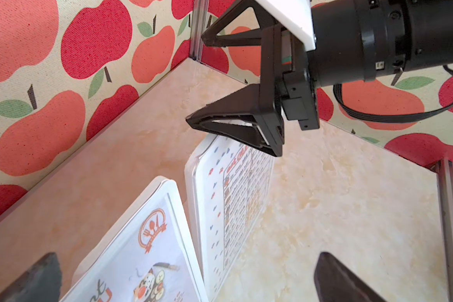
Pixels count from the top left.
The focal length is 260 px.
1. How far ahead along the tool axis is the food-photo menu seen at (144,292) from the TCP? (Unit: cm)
6.2 cm
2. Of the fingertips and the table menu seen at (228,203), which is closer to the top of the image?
the table menu seen at (228,203)
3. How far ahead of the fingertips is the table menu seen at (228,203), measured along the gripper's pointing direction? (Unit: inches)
6.7 in
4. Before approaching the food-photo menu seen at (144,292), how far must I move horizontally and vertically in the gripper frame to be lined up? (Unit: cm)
3.5 cm left, 11.9 cm down
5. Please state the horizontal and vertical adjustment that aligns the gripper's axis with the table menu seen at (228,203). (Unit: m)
0.047 m right, 0.137 m down
